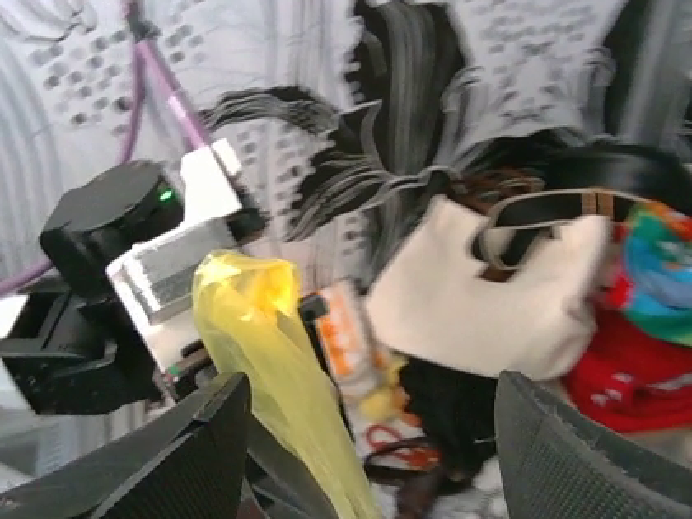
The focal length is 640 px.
Quick check: fingertips to the bag seen at [262, 345], along the approach axis, how far? I need it in centimetres.
=> 3.6 cm
Is the gripper lined up with the bag seen at [262, 345] to within 3.8 cm? Return a boolean.
=> false
